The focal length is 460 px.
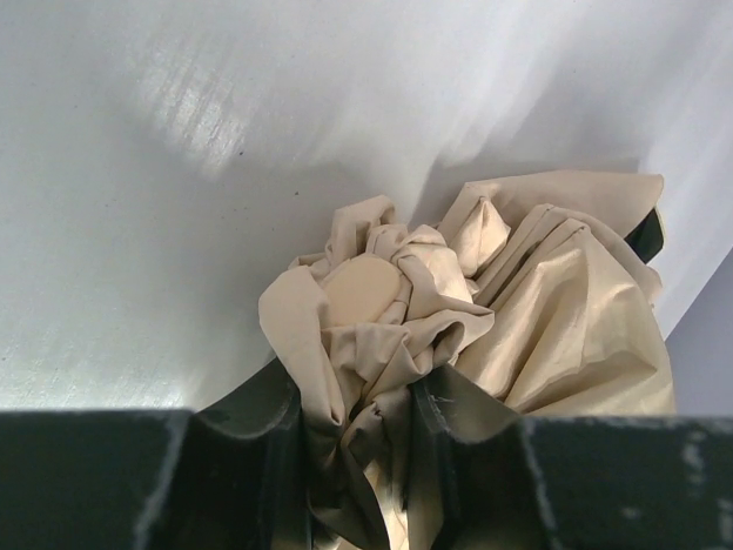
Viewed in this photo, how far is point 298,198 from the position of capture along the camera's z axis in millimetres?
124

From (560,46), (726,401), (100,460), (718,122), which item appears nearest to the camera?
(100,460)

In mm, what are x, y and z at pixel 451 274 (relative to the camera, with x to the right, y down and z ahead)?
(23, 0, 122)

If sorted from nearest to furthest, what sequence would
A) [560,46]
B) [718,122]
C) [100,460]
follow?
[100,460] < [560,46] < [718,122]

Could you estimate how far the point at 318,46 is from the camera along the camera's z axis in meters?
0.107

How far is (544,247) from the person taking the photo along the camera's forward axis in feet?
0.535

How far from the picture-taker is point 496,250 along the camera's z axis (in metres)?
0.161

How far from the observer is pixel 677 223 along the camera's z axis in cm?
38.6

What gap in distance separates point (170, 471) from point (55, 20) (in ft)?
0.271

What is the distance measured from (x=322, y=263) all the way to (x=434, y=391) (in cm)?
5.2

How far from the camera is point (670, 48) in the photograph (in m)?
0.223

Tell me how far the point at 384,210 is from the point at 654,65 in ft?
0.616

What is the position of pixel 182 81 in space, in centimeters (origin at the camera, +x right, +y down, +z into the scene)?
(-3.8, -4.0, 9.3)

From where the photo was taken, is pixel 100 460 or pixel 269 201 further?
pixel 269 201

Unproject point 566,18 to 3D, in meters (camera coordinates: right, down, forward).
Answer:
(0.072, -0.092, 0.160)

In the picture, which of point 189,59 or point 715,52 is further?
point 715,52

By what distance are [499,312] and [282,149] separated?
9.3 cm

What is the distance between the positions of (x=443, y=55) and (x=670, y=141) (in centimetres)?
22.7

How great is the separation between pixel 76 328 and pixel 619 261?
7.70 inches

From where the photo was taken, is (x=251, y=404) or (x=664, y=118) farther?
(x=664, y=118)

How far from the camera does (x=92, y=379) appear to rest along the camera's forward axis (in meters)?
0.111

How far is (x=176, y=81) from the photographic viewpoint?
0.304 ft

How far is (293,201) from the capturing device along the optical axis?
0.124 meters
